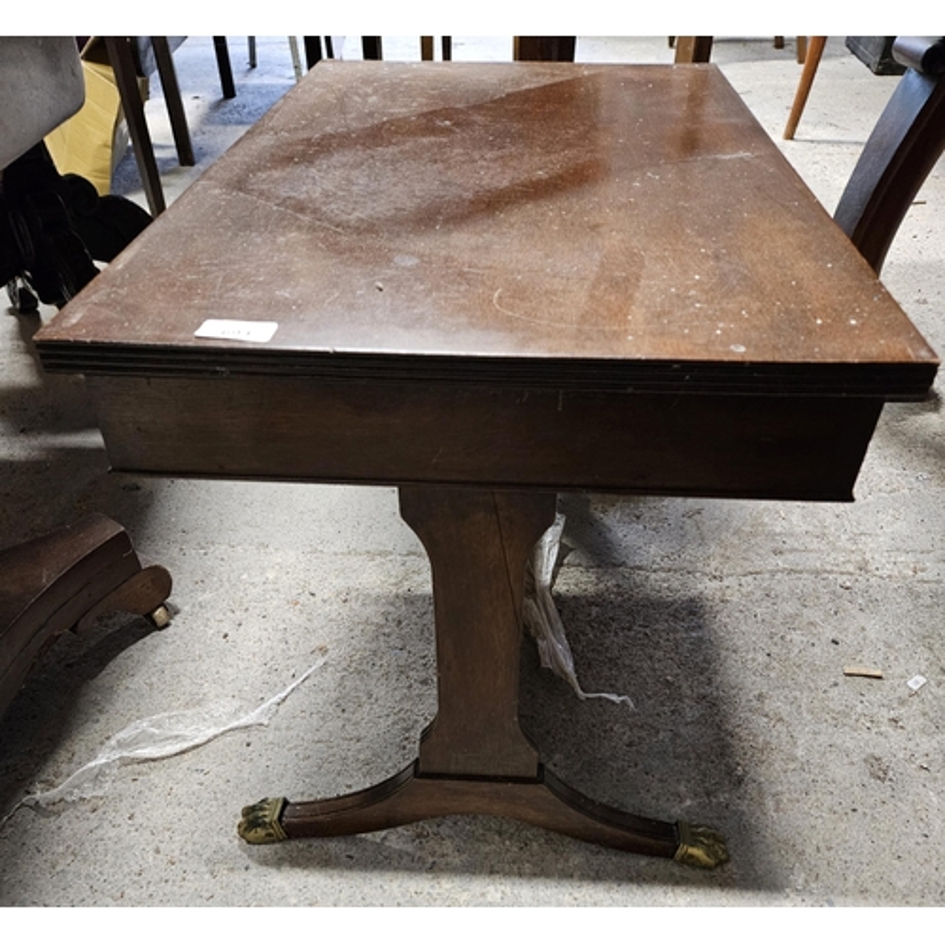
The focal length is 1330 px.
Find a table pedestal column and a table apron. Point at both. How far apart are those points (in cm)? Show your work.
Table pedestal column: pixel (481, 702), depth ≈ 114.1 cm
Table apron: pixel (484, 433), depth ≈ 92.6 cm
Offset across the image ≈ 22.5 cm
Depth offset = 114.1 − 92.6 = 21.5 cm
Straight-line distance = √(offset across the image² + depth offset²) = √(22.5² + 21.5²) = 31.1 cm
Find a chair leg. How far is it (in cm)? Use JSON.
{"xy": [137, 120], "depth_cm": 208.1}
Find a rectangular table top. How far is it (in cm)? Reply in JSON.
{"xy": [505, 242], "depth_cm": 101.7}
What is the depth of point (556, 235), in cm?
102.7
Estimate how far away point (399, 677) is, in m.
1.365
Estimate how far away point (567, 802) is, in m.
1.182
